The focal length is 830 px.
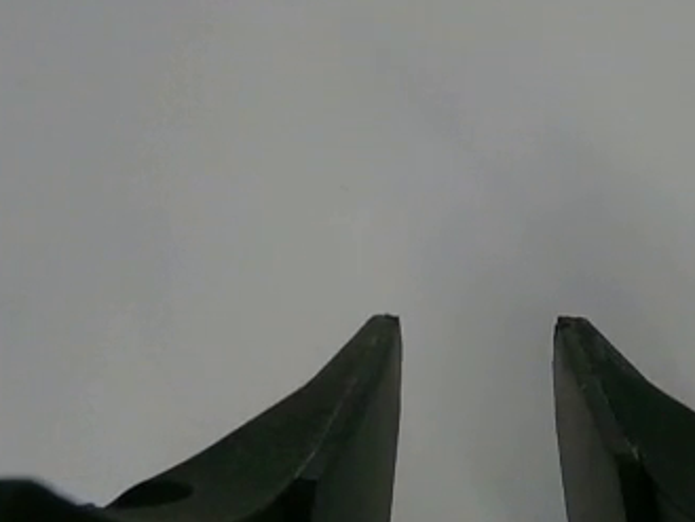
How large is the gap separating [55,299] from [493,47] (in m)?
0.263

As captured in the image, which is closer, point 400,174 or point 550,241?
point 550,241

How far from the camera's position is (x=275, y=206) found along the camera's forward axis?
42.0cm

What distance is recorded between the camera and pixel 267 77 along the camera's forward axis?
443 mm

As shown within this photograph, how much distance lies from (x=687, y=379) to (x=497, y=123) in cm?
14.3

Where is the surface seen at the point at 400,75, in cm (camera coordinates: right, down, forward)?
(2.6, -9.1, 40.6)

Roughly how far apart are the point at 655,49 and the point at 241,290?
22.4 centimetres

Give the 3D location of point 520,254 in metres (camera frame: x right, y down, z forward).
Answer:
(0.075, -0.003, 0.355)

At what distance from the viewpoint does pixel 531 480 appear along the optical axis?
33.1 centimetres

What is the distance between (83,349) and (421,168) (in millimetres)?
198

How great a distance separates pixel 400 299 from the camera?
37.7 cm

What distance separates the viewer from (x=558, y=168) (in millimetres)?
357

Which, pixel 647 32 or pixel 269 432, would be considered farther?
pixel 647 32

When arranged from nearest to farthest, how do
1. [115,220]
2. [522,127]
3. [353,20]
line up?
[522,127], [353,20], [115,220]

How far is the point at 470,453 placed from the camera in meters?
0.345

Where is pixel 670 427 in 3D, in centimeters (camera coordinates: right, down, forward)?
(3.6, 1.9, 9.0)

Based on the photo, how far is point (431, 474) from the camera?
350 millimetres

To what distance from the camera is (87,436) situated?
0.435 meters

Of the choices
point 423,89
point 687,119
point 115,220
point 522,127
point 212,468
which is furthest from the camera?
point 115,220

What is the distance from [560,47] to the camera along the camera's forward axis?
370 mm

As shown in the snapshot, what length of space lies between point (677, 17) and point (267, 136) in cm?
20.9

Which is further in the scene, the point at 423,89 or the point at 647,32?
the point at 423,89

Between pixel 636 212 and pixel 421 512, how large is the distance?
154 mm
